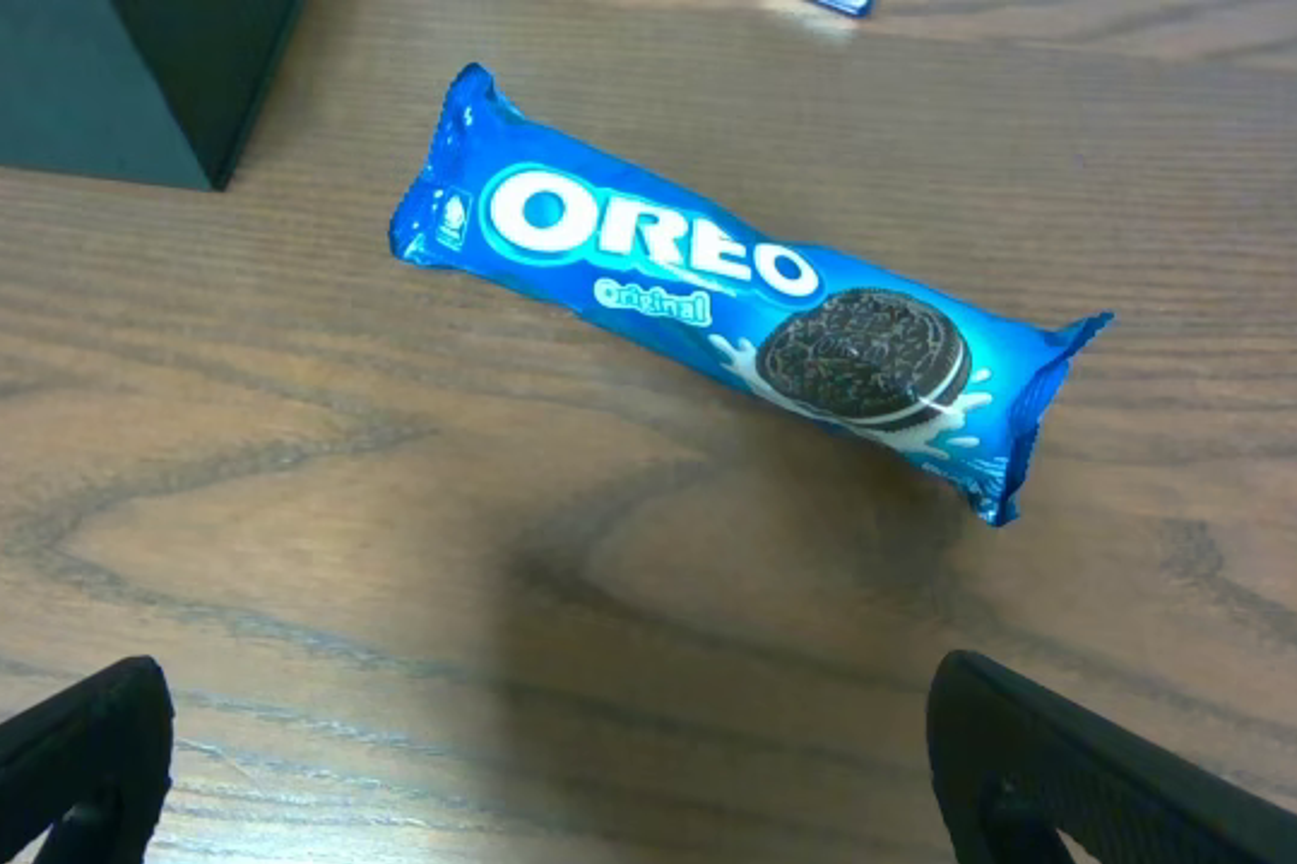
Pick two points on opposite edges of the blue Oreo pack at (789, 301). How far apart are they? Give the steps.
Real size ≈ 16.9 cm
Endpoints: (434, 142), (1040, 414)
Size in pixels = √((1040 - 434)² + (414 - 142)²) = 664 px
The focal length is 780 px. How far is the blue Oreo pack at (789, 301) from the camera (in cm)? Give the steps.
Depth = focal length · real size / size in pixels = 780 · 16.9 / 664 = 19.9 cm
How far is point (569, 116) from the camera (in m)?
0.27
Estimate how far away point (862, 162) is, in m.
0.26
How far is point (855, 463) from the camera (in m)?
0.22
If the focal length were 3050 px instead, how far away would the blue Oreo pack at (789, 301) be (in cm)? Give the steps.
Depth = focal length · real size / size in pixels = 3050 · 16.9 / 664 = 77.6 cm
